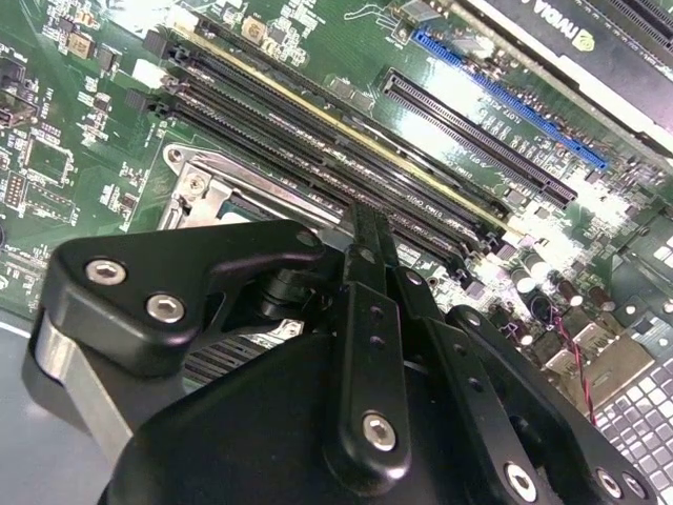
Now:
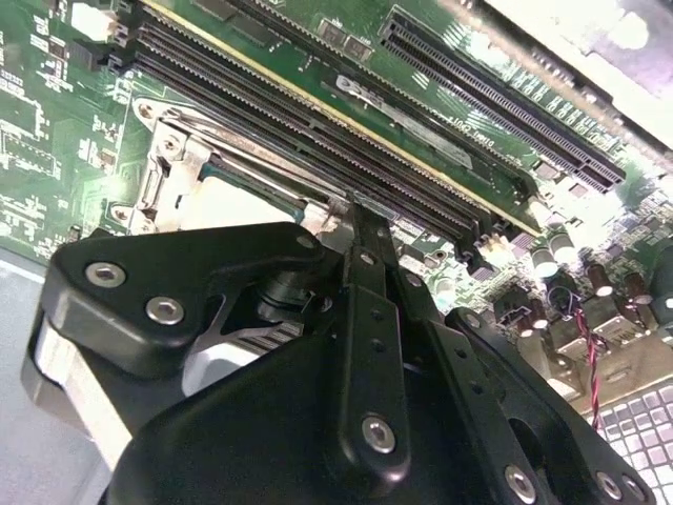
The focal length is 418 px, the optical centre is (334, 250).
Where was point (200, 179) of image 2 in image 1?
[218, 217]
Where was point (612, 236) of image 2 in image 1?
[573, 253]
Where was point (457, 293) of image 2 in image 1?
hidden
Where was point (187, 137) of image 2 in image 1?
[211, 177]
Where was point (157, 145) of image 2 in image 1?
[182, 185]
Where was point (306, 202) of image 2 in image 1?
hidden
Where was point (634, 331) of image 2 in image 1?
[606, 338]
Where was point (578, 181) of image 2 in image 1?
[541, 204]
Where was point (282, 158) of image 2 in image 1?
[295, 195]
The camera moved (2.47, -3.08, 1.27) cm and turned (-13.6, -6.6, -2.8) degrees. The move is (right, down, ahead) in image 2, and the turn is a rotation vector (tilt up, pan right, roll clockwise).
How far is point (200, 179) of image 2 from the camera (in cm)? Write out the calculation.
In image 1: (218, 217)
Lens distortion: small
Corrected for the turn = (218, 217) rotated by (13.6, 6.6, 2.8) degrees = (269, 111)
Shift in x = 269 - 200 = 69 px
Pixels from centre = 269 - 334 = -65 px
Depth = (focal length * move right - pixels from centre * move ahead) / shift = (418 * 2.47 - (-65) * 1.27) / 69 = (1032.46 - (-82.55)) / 69 = 1115.01 / 69 = 16.2 cm
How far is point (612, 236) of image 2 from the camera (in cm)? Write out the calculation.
In image 1: (573, 253)
Lens distortion: small
Corrected for the turn = (573, 253) rotated by (13.6, 6.6, 2.8) degrees = (651, 163)
Shift in y = 163 - 236 = -73 px
Pixels from centre = 163 - 250 = -87 px
Depth = (focal length * move down - pixels from centre * move ahead) / shift = (418 * (-3.08) - (-87) * 1.27) / (-73) = (-1287.44 - (-110.49)) / (-73) = -1176.95 / (-73) = 16.1 cm
